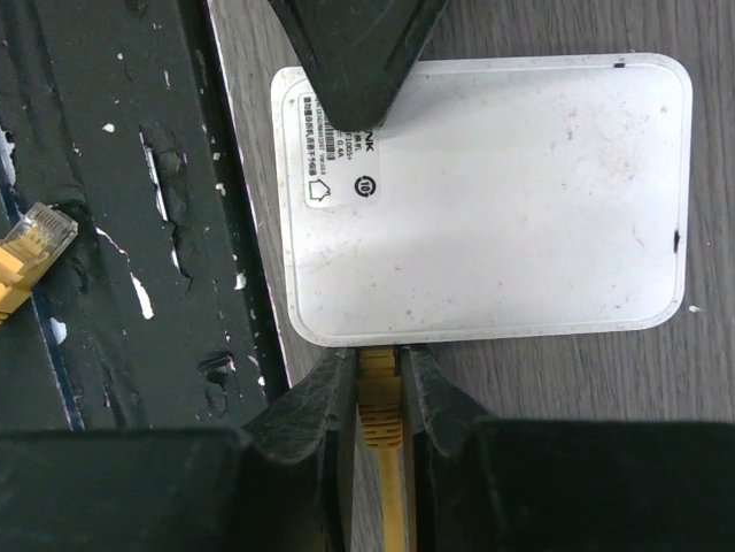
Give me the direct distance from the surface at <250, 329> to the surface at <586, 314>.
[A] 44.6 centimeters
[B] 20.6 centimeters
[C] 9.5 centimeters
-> C
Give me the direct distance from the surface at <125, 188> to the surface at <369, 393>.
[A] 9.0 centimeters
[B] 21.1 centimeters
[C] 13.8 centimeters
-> A
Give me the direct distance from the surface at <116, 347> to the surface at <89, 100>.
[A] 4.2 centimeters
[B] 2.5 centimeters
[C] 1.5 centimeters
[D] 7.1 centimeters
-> D
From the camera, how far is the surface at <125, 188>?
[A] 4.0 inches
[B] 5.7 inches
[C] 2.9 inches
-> B
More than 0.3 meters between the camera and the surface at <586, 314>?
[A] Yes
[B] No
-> B
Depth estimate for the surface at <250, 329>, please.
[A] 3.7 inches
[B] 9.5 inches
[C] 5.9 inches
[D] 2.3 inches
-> C
